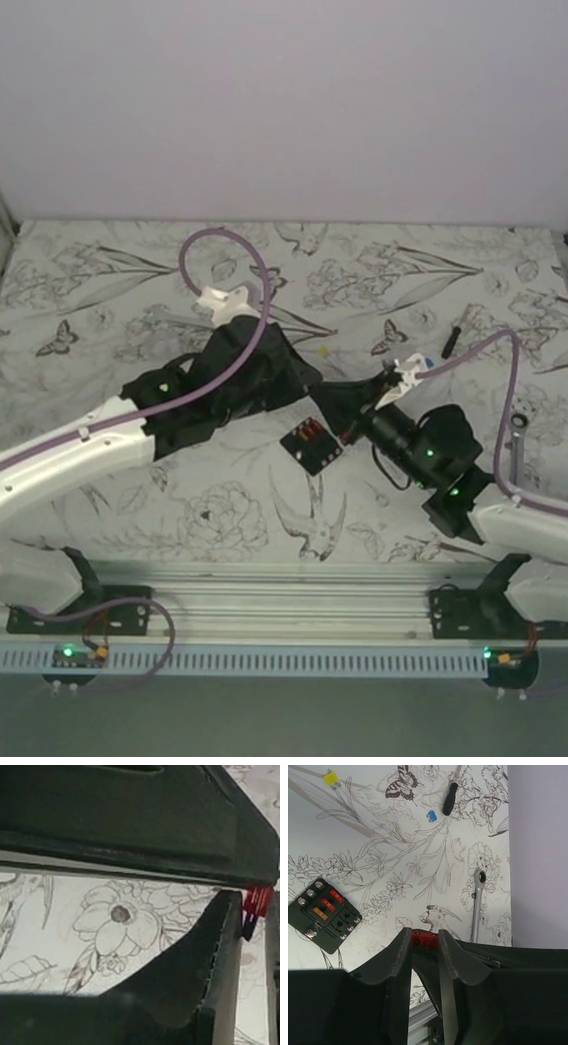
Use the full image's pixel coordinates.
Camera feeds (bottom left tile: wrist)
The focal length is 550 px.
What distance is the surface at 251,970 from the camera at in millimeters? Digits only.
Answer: 383
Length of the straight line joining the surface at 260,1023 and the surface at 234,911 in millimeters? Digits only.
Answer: 249
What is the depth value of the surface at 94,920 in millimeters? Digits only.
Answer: 488
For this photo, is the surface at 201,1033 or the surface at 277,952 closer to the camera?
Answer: surface at 201,1033
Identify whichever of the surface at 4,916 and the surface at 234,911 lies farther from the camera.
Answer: surface at 4,916
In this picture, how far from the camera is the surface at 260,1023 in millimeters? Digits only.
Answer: 355
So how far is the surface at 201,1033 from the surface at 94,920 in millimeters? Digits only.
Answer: 428
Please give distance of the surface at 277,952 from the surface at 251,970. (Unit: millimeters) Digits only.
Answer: 292
